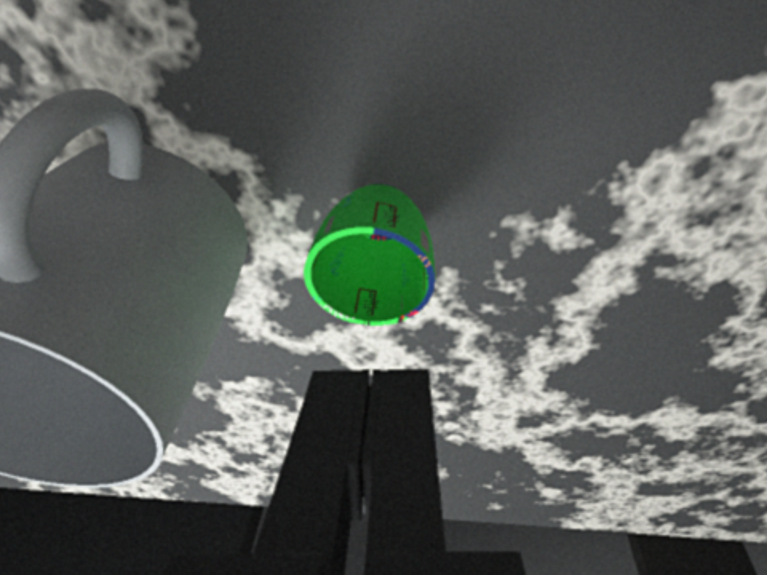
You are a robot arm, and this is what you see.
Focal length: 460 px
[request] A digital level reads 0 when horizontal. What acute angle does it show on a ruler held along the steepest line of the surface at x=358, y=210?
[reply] 86 degrees
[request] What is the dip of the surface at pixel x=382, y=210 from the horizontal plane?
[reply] 85 degrees
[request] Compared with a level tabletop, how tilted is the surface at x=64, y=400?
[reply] 89 degrees
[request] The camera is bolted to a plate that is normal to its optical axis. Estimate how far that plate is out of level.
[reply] 43 degrees
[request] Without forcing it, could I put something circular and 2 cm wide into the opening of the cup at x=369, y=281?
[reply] yep
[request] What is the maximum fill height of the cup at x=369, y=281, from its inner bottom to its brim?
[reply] 4 cm
